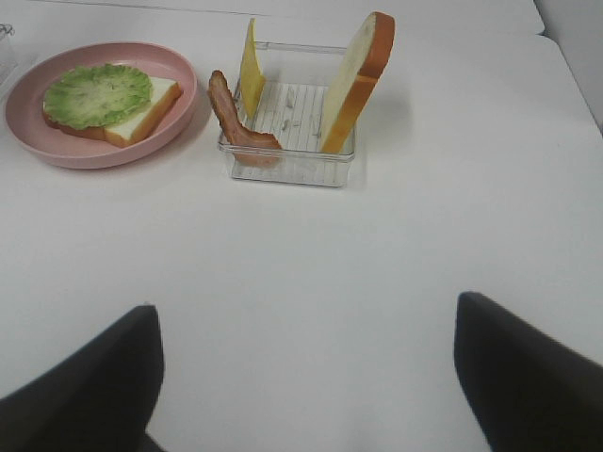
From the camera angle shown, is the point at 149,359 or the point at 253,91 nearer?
the point at 149,359

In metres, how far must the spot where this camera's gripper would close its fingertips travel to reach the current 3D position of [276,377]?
0.25

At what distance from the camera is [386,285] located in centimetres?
39.7

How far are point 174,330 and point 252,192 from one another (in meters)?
0.15

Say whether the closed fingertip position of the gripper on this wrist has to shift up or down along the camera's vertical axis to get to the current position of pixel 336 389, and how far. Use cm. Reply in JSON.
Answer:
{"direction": "down", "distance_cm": 9.9}

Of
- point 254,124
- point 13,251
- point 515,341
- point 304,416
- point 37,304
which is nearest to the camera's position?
point 515,341

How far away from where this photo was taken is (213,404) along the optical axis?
0.34 metres

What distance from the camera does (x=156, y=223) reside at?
43.8 cm

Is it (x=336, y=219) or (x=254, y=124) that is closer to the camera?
(x=336, y=219)

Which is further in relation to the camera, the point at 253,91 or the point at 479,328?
the point at 253,91

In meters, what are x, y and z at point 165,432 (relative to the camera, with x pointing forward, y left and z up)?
(0.323, 0.093, -0.152)

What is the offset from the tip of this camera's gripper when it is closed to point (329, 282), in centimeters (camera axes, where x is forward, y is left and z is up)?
(27.9, -2.3, -3.2)

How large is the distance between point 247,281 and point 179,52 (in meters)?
0.36

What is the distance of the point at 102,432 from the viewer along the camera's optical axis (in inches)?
3.43

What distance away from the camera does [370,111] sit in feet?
1.79

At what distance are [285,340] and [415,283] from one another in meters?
0.12

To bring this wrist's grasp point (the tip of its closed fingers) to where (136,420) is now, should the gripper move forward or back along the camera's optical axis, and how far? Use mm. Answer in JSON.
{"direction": "back", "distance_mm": 18}

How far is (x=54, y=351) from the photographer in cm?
35.8

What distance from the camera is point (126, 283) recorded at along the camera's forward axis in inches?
15.61

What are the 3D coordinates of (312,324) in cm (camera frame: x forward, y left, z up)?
(37.4, -0.8, -9.2)

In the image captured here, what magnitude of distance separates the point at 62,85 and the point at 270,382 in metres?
0.40

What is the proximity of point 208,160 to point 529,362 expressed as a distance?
43.8 centimetres

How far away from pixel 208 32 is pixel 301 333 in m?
0.46

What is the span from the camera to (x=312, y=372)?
1.147 feet

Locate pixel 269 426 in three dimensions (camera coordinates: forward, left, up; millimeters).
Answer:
(326, 22, -149)

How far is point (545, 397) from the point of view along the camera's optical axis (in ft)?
0.27

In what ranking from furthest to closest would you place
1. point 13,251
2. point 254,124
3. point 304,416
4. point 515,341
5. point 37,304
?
point 254,124
point 13,251
point 37,304
point 304,416
point 515,341
